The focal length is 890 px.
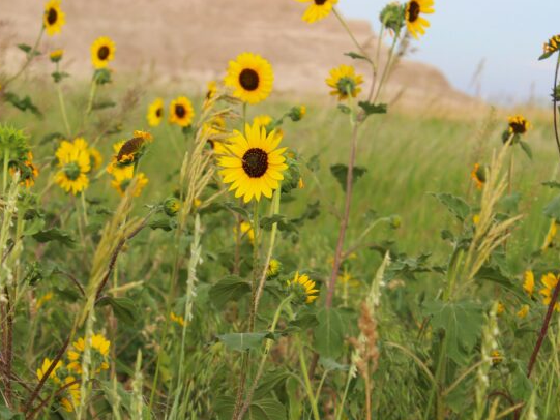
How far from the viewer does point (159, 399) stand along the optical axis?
7.19 ft

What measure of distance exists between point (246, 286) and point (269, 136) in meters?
0.29

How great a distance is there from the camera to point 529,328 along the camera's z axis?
192 cm

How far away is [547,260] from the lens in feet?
9.27

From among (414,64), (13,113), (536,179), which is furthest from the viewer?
(414,64)

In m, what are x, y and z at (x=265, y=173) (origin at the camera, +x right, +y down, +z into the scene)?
(-0.03, -0.07, 1.66)

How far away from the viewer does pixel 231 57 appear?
3055 centimetres

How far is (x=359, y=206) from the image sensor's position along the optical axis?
441 centimetres

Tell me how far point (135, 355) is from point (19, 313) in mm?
348

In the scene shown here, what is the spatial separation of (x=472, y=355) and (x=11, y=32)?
10.6 feet

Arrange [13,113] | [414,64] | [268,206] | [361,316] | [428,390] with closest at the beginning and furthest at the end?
[361,316], [428,390], [268,206], [13,113], [414,64]

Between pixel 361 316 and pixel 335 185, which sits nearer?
pixel 361 316

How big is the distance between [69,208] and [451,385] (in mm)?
1600

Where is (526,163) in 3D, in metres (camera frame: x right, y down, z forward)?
(1.64, -0.31, 5.86)

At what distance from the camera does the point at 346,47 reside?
33.7 m

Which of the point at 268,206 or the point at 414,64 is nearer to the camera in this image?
the point at 268,206

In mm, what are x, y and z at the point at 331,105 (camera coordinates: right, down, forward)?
(469, -949, 8065)

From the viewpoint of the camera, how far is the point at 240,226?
2195 millimetres

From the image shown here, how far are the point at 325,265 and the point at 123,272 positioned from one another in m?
0.66

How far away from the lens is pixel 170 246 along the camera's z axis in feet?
10.6

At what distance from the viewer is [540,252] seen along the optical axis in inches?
102

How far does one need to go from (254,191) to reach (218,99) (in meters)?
0.19

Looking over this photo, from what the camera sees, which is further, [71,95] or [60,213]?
[71,95]
